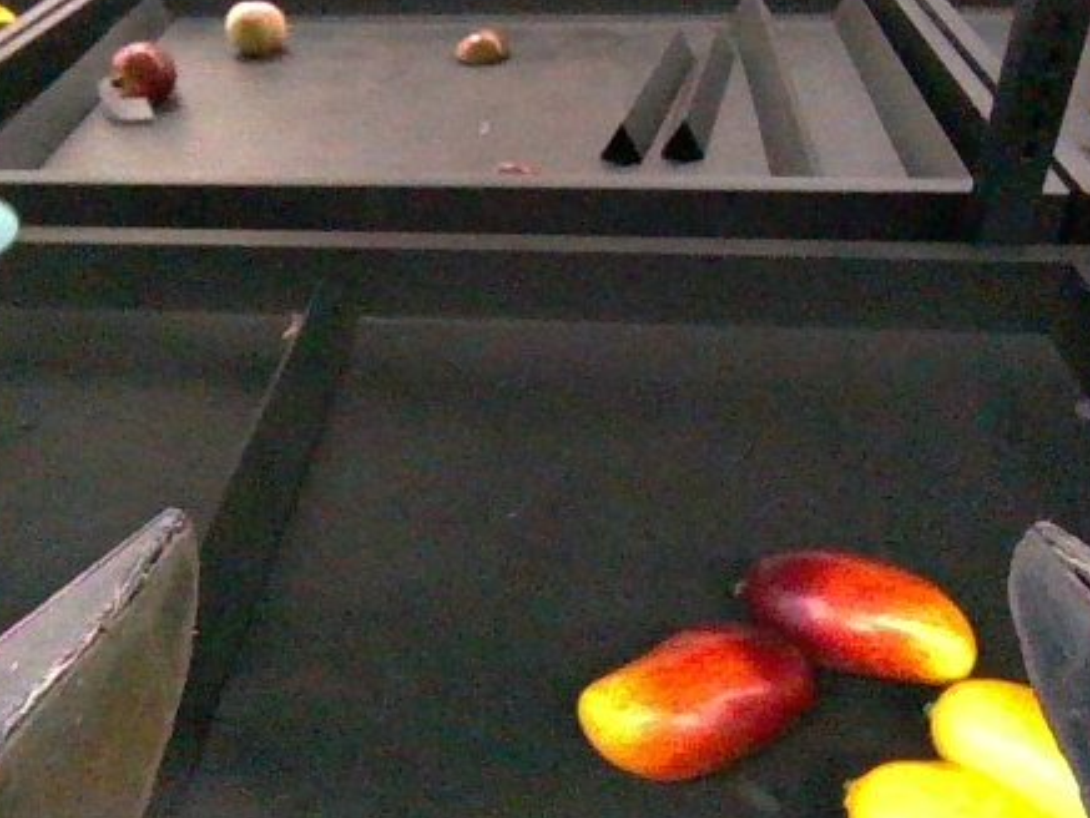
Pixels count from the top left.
Q: Ignore everything else; how wide is one of the red-and-yellow fruits?
Options: 2.0 cm | 2.9 cm | 4.4 cm | 6.6 cm
A: 6.6 cm
Q: How far is the red-and-yellow fruits from where the picture was taken?
Options: 50.9 cm | 23.9 cm
A: 50.9 cm
Q: How far does one of the red-and-yellow fruits extend at its longest?
Options: 3.5 cm | 6.3 cm | 11.3 cm
A: 11.3 cm
